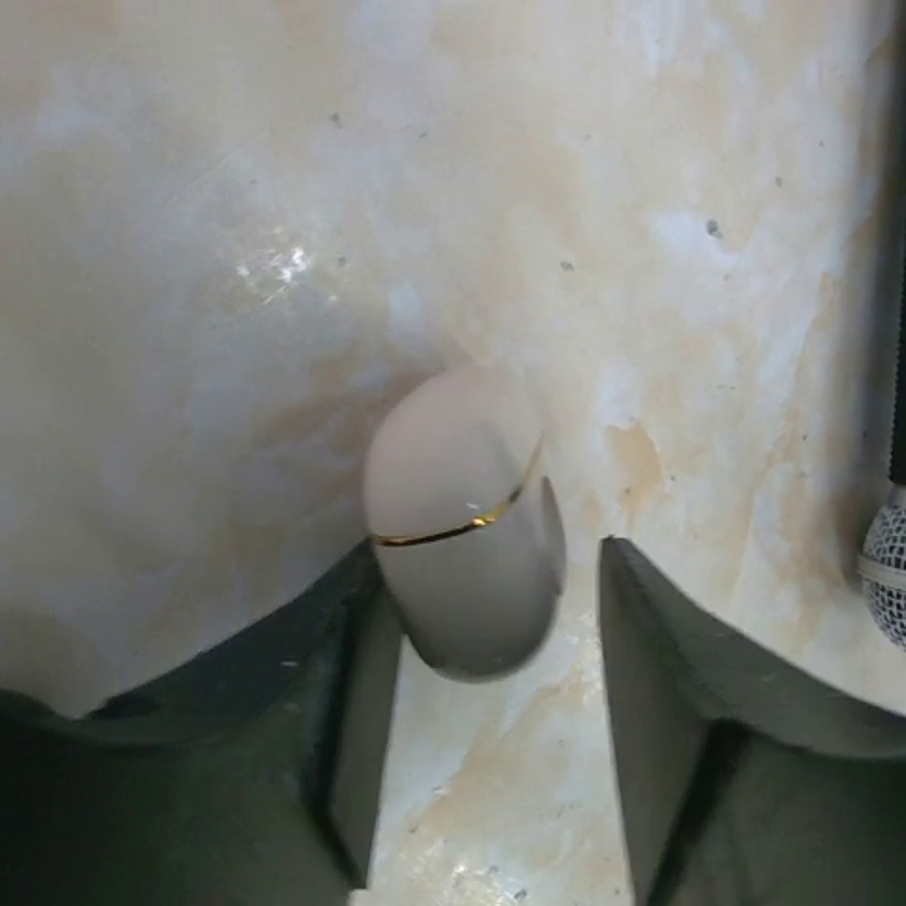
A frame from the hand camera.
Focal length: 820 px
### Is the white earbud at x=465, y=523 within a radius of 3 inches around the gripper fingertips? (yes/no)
yes

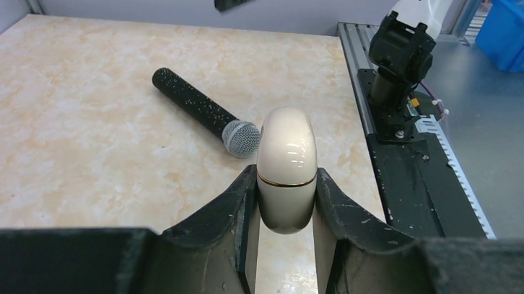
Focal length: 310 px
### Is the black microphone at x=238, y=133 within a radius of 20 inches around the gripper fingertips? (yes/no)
yes

